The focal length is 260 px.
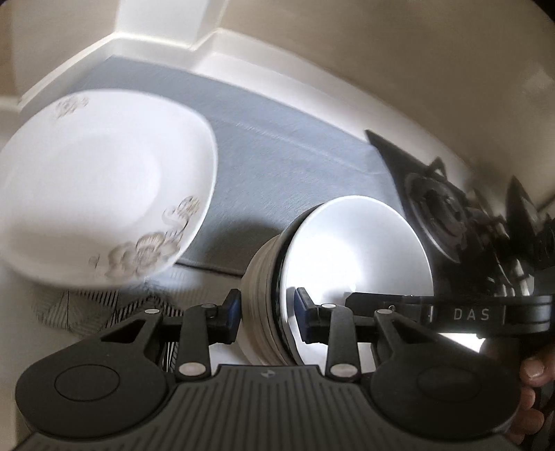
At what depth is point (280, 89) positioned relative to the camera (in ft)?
1.425

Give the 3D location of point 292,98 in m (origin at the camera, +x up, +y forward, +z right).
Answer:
(0.252, 0.435, 0.038)

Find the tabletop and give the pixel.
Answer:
(458, 342)

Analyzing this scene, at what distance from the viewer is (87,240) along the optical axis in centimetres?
16.2

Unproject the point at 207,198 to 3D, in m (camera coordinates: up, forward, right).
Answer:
(0.025, 0.184, -0.048)

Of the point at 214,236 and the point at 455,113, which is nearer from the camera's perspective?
the point at 214,236

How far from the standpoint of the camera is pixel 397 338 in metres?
0.072

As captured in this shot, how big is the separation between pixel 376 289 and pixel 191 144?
8.23 inches

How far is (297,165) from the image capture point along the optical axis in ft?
1.063

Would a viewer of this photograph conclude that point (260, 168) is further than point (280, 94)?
No

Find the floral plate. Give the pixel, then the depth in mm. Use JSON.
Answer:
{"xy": [101, 187], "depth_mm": 190}

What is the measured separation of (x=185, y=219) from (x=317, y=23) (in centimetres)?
47.5

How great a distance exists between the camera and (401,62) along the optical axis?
0.421 meters

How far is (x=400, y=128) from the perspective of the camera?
0.551 meters

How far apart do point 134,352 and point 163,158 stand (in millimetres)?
201

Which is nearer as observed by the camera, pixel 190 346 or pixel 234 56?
pixel 190 346

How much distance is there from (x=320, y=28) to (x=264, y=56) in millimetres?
131

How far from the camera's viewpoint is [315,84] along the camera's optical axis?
0.489 metres

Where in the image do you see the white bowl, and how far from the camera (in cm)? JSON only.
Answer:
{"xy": [361, 250], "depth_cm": 19.7}

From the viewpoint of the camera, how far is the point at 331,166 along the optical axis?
353mm
